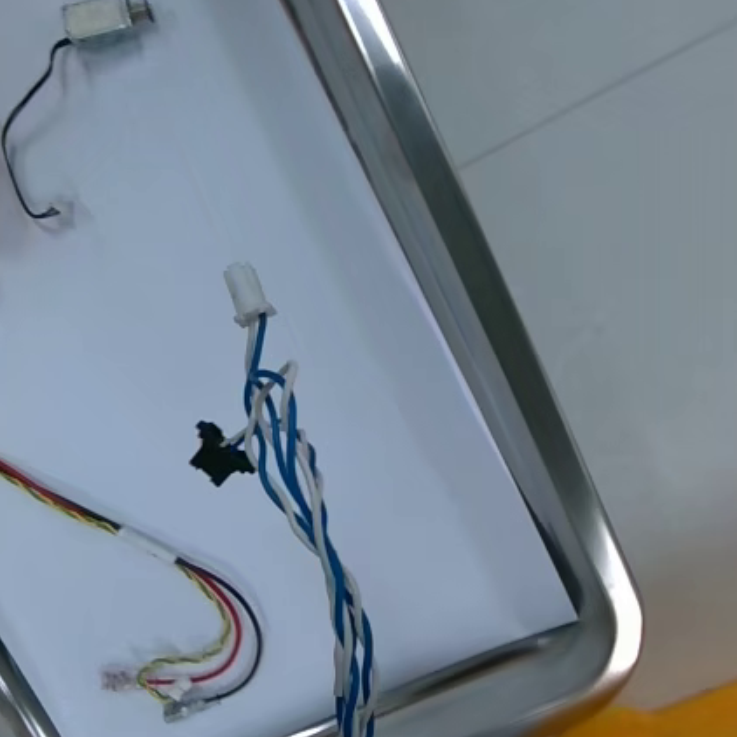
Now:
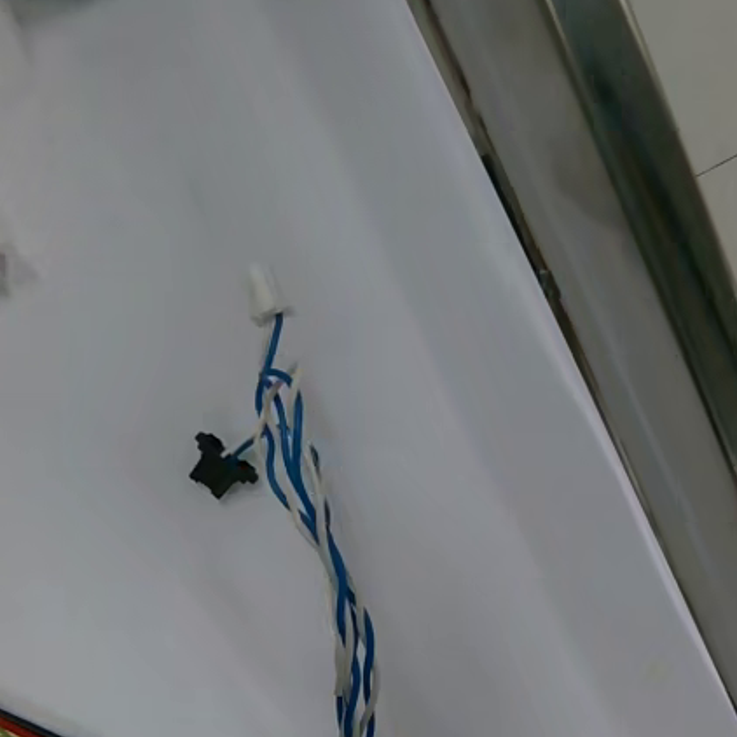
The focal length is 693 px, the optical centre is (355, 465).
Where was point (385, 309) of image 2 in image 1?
[298, 237]
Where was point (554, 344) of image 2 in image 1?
[397, 258]
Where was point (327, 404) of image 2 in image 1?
[264, 294]
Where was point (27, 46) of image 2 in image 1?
[90, 81]
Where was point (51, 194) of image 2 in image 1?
[102, 167]
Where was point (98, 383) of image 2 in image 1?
[127, 281]
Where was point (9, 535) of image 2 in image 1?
[69, 378]
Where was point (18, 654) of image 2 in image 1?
[72, 457]
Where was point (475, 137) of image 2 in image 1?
[348, 135]
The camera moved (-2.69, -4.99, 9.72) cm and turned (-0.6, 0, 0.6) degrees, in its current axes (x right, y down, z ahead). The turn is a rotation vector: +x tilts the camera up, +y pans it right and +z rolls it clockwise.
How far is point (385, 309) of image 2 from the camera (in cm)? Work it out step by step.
Same point in image 1: (298, 237)
Lens distortion: small
Corrected for the turn = (298, 237) rotated by (0.6, 0, -0.6) degrees = (295, 230)
Parallax in x = 295 - 385 = -90 px
Pixels from centre = 295 - 355 = -60 px
Depth = (focal length * move right - pixels from centre * move ahead) / parallax = (693 * (-2.69) - (-60) * 9.72) / (-90) = (-1864.17 - (-583.2)) / (-90) = -1280.97 / (-90) = 14.2 cm
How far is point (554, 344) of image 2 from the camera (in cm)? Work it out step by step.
Same point in image 1: (397, 258)
Lens distortion: small
Corrected for the turn = (397, 258) rotated by (0.6, 0, -0.6) degrees = (395, 250)
Parallax in x = 395 - 554 = -159 px
Pixels from centre = 395 - 355 = 40 px
Depth = (focal length * move right - pixels from centre * move ahead) / parallax = (693 * (-2.69) - 40 * 9.72) / (-159) = (-1864.17 - 388.8) / (-159) = -2252.97 / (-159) = 14.2 cm
